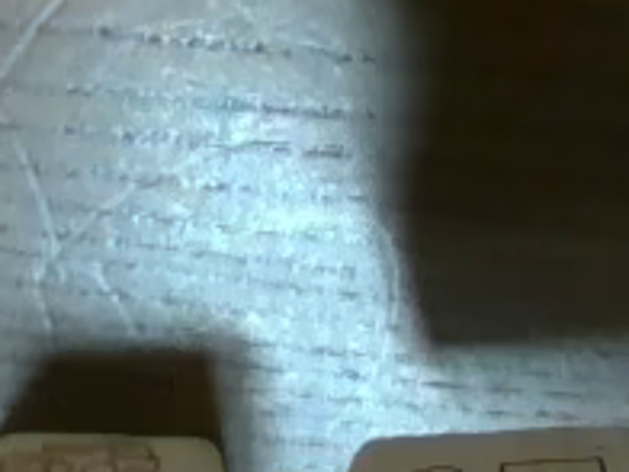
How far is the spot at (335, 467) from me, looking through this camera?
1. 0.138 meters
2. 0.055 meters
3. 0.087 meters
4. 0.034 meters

1

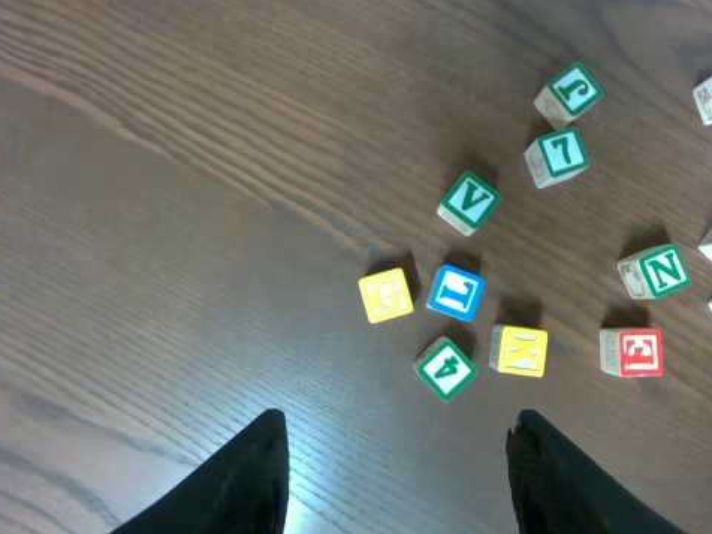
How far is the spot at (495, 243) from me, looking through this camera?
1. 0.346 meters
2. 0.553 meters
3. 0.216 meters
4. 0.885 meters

1

